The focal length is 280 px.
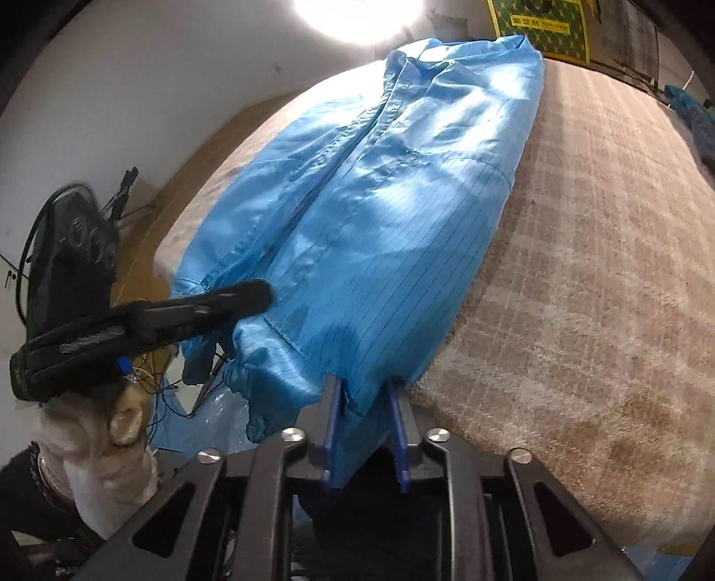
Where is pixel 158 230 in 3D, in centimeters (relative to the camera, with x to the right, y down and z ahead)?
(-112.2, -44.5, 117.4)

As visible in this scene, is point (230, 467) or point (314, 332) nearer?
point (230, 467)

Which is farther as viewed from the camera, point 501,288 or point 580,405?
point 501,288

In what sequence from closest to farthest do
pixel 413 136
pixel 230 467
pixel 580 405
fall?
pixel 230 467
pixel 580 405
pixel 413 136

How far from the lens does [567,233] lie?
0.120 m

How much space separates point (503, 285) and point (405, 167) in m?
0.095

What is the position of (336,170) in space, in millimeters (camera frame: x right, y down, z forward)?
(-20, -114, 202)

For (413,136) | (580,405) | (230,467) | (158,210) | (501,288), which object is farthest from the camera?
(158,210)

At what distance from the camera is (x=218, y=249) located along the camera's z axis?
222mm

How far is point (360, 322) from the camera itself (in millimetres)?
117

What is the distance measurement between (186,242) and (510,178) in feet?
1.251

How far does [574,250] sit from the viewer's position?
115 millimetres

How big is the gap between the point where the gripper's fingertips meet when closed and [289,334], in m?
0.047

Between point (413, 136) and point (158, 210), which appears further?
point (158, 210)

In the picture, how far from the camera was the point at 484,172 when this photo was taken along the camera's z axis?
12.7 cm

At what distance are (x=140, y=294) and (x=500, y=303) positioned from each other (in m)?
1.361

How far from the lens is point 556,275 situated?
0.377 feet

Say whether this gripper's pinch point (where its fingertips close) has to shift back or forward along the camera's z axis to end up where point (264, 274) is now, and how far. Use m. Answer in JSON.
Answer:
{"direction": "forward", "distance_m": 0.056}

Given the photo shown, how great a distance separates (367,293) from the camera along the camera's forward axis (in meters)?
0.121

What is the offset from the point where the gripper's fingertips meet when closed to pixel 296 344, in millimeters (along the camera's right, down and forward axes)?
(-33, -19, 7)

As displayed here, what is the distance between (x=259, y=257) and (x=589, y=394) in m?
0.221

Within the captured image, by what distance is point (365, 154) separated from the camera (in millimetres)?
189

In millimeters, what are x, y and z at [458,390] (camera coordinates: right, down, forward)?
(44, 36, 115)

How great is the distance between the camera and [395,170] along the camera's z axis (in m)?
0.160

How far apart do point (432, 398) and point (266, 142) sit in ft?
1.434

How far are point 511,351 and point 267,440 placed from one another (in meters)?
0.106

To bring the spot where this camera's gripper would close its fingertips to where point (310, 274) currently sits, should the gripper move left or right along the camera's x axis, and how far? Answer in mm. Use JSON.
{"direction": "left", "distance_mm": 30}
